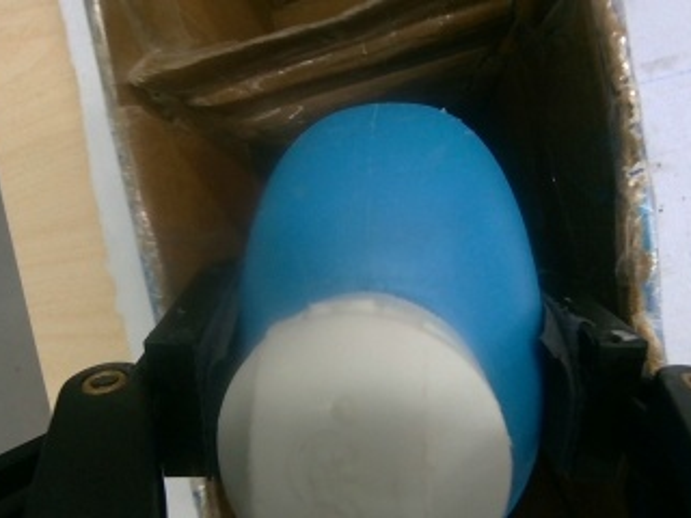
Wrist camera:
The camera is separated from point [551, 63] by 10.9 cm.
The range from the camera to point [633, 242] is 8.9 cm.
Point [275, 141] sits 18.1 cm from the camera.
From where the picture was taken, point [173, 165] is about 12.0 cm away.
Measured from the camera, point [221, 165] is 14.8 cm away.
